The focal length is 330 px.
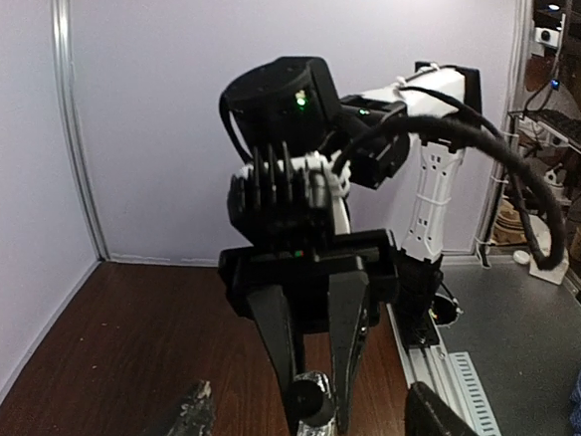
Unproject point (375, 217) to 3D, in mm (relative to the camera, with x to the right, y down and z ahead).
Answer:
(197, -2, 758)

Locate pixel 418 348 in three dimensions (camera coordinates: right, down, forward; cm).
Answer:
(22.6, 23.2, 53.3)

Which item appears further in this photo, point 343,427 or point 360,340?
point 360,340

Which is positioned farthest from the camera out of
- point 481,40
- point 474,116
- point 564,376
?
point 481,40

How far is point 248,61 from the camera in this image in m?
0.620

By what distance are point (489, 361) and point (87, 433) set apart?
0.680 m

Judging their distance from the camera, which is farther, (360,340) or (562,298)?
(562,298)

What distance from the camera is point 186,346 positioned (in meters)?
0.553

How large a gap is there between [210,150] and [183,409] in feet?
2.225

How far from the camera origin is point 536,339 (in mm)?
508

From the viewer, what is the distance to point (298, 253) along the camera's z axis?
0.175 meters

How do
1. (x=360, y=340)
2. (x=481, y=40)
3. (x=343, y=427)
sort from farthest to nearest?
1. (x=481, y=40)
2. (x=360, y=340)
3. (x=343, y=427)

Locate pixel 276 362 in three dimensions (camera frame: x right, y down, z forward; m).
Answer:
(-0.007, 0.070, 0.151)

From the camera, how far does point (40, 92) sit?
0.569 meters

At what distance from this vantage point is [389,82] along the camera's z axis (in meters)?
0.620

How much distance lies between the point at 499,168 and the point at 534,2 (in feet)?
1.319

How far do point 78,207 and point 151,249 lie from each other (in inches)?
8.94

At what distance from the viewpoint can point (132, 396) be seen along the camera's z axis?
447 mm

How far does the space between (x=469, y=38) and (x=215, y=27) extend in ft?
1.707

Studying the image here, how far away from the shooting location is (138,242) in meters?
0.821

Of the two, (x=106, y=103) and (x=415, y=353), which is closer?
(x=415, y=353)

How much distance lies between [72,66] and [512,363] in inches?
44.02

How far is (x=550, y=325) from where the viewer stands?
53.6 cm
